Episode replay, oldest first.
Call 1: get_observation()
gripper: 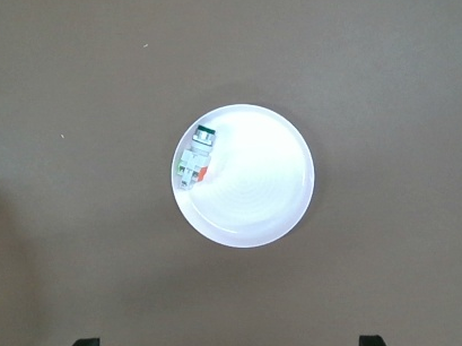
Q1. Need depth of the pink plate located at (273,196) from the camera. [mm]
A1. ~567 mm

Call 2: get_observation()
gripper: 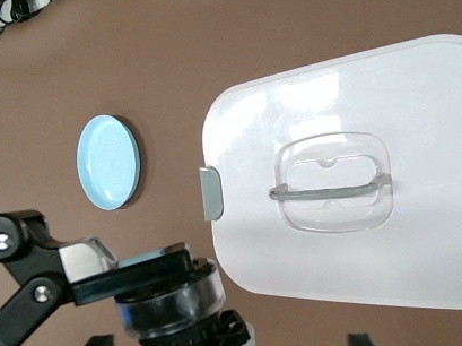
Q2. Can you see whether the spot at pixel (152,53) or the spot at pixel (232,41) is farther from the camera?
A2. the spot at pixel (152,53)

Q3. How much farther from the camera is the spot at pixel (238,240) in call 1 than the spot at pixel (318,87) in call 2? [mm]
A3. 148 mm

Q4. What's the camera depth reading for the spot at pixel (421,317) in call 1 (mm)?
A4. ~560 mm

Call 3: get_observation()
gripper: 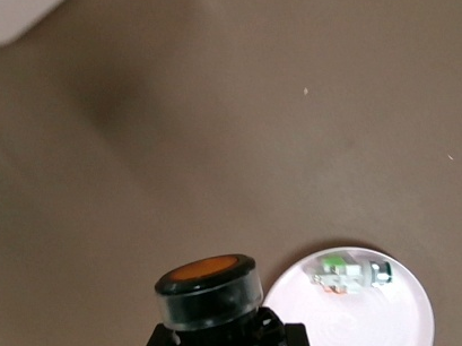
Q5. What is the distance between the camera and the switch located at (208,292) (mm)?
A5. ~144 mm

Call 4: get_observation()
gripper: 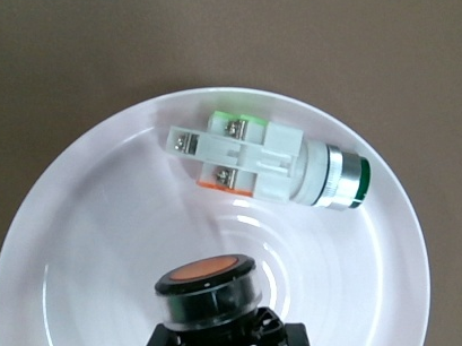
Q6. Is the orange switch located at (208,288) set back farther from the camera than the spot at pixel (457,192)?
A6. no

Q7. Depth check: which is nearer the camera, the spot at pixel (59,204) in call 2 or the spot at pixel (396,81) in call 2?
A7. the spot at pixel (396,81) in call 2

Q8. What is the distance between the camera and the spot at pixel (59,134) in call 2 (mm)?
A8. ~996 mm

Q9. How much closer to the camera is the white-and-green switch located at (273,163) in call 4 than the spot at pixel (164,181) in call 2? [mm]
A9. 635 mm

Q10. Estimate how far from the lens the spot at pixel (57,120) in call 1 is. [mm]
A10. ~608 mm

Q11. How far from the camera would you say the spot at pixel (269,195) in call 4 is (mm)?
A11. ~164 mm

